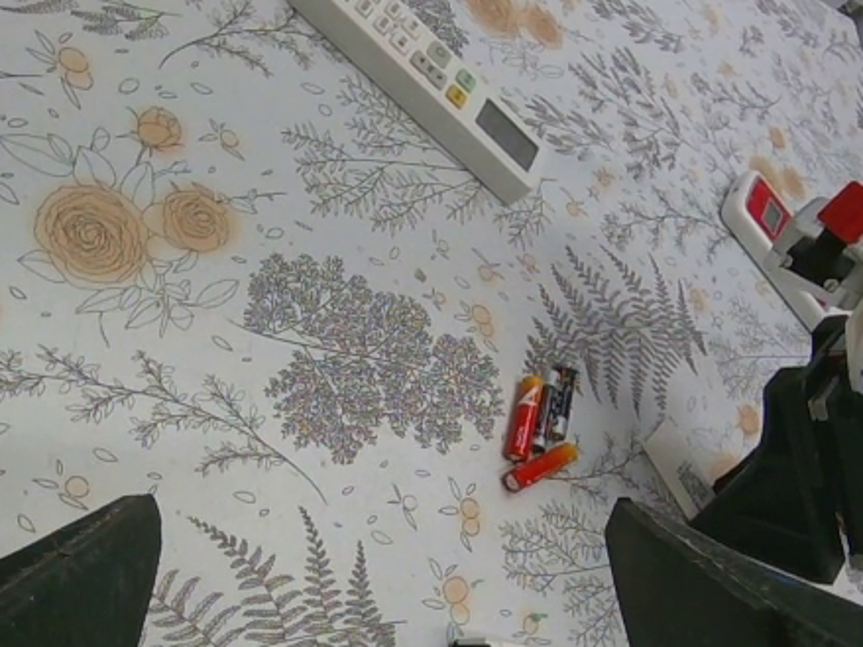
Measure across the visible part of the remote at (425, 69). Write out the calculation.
Real span ≈ 3.8 cm
Endpoints: (396, 101), (447, 46)
Span in pixels = sqrt((447 - 396)^2 + (101 - 46)^2) = 75 px
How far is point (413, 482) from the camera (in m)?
0.325
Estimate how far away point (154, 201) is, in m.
0.293
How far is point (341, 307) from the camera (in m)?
0.328
